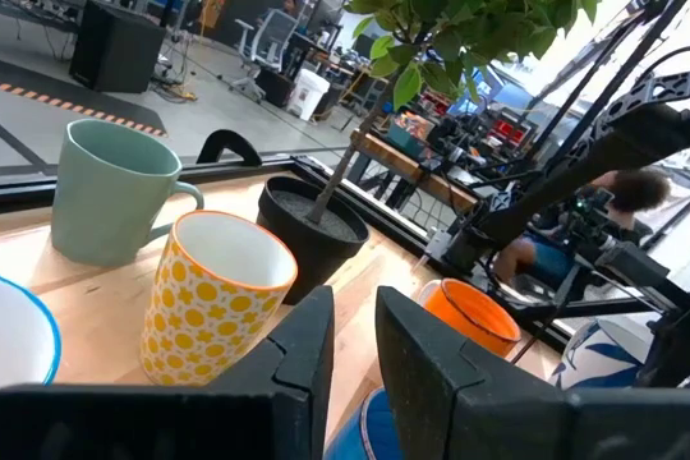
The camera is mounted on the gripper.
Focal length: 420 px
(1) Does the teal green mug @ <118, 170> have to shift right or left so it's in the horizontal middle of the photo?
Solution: Right.
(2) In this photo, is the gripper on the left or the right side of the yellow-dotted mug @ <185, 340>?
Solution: Right.
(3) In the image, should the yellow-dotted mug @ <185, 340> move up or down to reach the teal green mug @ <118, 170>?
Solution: Up.
